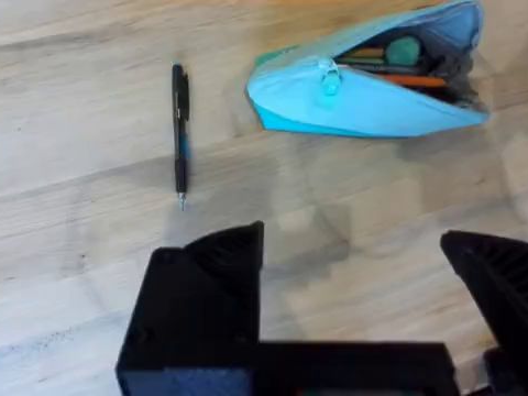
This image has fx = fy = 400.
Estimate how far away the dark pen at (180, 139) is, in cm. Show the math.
Physical size ~ 14.2 cm
Opposite edges: (180, 65), (180, 207)
Apparent size = 207 - 65 = 142 px
Depth = focal length * physical size / apparent size = 400 * 14.2 / 142 = 40.0 cm
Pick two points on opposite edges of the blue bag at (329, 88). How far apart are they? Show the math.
Physical size ~ 23.0 cm
Opposite edges: (253, 104), (471, 61)
Apparent size = sqrt((471 - 253)**2 + (104 - 61)**2) = 222 px
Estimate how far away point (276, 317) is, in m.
0.430
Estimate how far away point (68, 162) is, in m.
0.390
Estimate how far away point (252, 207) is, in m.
0.424
